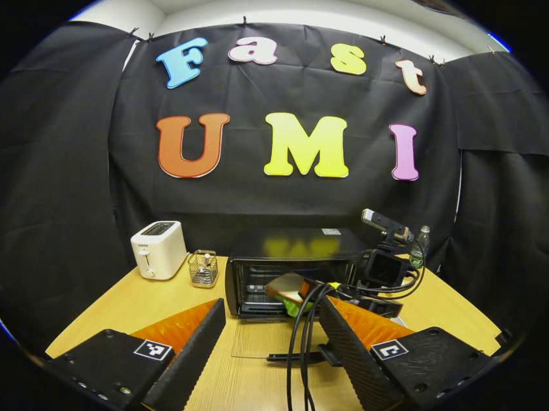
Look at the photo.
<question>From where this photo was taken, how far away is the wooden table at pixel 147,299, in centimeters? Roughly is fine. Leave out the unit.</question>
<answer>41</answer>
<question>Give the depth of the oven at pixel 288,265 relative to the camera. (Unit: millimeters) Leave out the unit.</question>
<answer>368</answer>
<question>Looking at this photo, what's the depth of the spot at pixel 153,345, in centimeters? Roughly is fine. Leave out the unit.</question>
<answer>6</answer>
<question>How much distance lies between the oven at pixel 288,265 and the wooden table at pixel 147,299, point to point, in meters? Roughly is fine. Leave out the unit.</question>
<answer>0.39</answer>
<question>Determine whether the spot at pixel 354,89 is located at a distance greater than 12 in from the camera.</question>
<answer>Yes</answer>
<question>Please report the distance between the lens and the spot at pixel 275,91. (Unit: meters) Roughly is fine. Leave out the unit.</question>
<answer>0.72</answer>
